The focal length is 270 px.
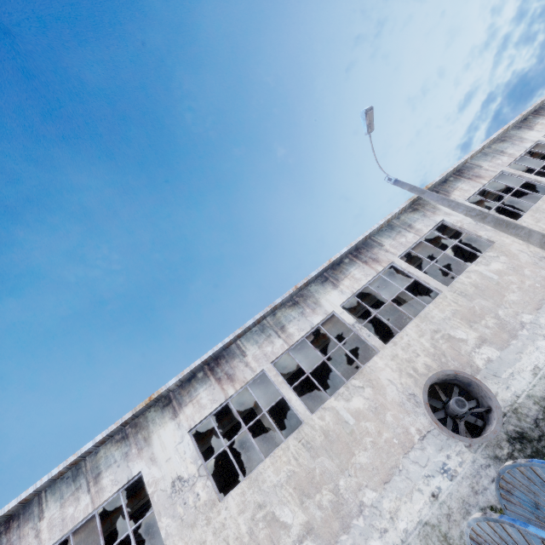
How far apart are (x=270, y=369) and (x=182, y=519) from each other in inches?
218

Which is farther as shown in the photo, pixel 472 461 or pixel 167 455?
pixel 167 455

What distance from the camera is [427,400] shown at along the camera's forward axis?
32.6 feet

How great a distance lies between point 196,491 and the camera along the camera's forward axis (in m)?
9.33

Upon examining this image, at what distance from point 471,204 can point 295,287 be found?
431 inches

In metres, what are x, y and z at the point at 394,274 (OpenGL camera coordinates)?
(7.43, -0.13, -16.58)

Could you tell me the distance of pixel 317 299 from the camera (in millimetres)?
13164

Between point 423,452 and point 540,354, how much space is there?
5.70 m

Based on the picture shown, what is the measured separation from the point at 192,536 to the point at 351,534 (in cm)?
494

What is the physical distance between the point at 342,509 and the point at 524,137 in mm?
23422

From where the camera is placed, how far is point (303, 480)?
895 centimetres

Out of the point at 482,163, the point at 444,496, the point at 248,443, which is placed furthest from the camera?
the point at 248,443

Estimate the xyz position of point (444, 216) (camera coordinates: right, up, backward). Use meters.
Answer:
(9.39, 3.04, -14.84)

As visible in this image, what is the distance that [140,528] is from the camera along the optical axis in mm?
16922

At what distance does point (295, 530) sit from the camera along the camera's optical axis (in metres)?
8.24

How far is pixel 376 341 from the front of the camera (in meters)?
11.3

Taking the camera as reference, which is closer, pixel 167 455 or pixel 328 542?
pixel 328 542

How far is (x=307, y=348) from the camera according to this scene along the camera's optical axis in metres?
14.7

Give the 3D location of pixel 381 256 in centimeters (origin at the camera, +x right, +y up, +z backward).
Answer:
(562, 81, -1399)

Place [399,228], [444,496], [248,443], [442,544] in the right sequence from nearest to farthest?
1. [442,544]
2. [444,496]
3. [399,228]
4. [248,443]

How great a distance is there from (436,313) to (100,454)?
14.8 metres

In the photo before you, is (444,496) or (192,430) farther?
(192,430)

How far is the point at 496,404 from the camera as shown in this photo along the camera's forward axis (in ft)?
28.5
